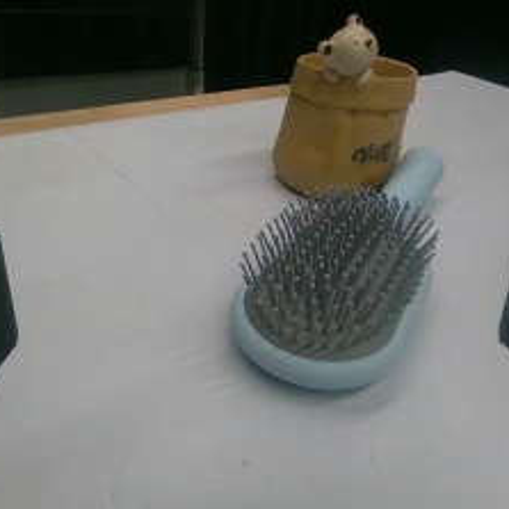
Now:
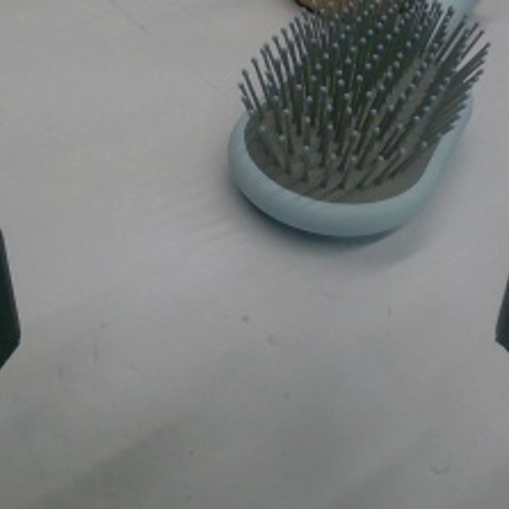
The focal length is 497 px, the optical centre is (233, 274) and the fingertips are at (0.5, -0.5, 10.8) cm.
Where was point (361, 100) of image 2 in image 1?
[338, 278]
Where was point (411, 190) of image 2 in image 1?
[384, 349]
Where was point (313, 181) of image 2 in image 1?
[301, 342]
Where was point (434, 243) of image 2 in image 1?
[407, 395]
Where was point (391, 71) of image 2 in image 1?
[360, 256]
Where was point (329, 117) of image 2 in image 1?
[313, 292]
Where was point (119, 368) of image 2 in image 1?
[134, 508]
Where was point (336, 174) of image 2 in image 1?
[320, 337]
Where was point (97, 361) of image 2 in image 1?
[114, 501]
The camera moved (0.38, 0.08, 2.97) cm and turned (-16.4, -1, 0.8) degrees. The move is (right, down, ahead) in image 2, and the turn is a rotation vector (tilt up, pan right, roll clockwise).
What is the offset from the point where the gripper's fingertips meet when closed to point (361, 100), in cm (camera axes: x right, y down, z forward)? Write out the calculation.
Match in image 1: (338, 278)
Lens distortion: small
Corrected for the turn = (338, 278) rotated by (16.4, 1, -0.8) degrees = (351, 130)
Disparity in y = 130 - 100 = 30 px
Pixels from centre = 130 - 274 = -144 px
Depth = (focal length * move down - pixels from centre * move ahead) / disparity = (497 * 0.08 - (-144) * 2.97) / 30 = (39.76 - (-427.68)) / 30 = 467.44 / 30 = 15.6 cm
Right of the camera = (x - centre x) * depth / focal length = (361 - 233) * 15.6 / 497 = 4.0 cm
Down from the camera = (y - centre y) * depth / focal length = (100 - 274) * 15.6 / 497 = -5.5 cm
Offset = (right, down, depth) - fingertips = (4.0, -5.5, 15.6) - (0.5, -0.5, 10.8) = (3.5, -5.0, 4.8) cm
Between the fingers? no
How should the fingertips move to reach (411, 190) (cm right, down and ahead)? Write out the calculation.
Match in image 1: (384, 349)
Lens distortion: small
Corrected for the turn = (384, 349) rotated by (16.4, 1, -0.8) degrees = (393, 204)
Disparity in x = 393 - 411 = -18 px
Pixels from centre = 393 - 233 = 160 px
Depth = (focal length * move right - pixels from centre * move ahead) / disparity = (497 * 0.38 - 160 * 2.97) / (-18) = (188.86 - 475.2) / (-18) = -286.34 / (-18) = 15.9 cm
Right of the camera = (x - centre x) * depth / focal length = (411 - 233) * 15.9 / 497 = 5.7 cm
Down from the camera = (y - centre y) * depth / focal length = (190 - 274) * 15.9 / 497 = -2.7 cm
Offset = (right, down, depth) - fingertips = (5.7, -2.7, 15.9) - (0.5, -0.5, 10.8) = (5.2, -2.2, 5.1) cm
Between the fingers? no
